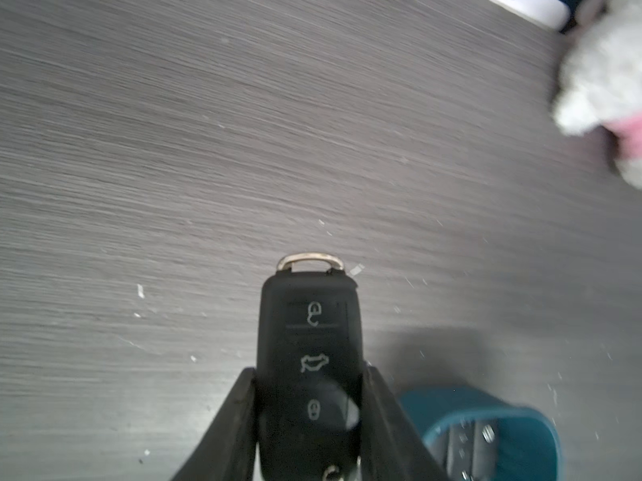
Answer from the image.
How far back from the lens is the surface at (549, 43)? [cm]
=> 37.6 centimeters
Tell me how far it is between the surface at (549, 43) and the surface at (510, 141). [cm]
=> 15.7 centimeters
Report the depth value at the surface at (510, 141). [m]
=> 0.346 meters
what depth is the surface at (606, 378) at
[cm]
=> 39.1 centimeters
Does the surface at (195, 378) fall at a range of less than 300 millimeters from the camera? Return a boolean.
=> true
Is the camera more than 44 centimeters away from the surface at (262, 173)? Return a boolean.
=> false
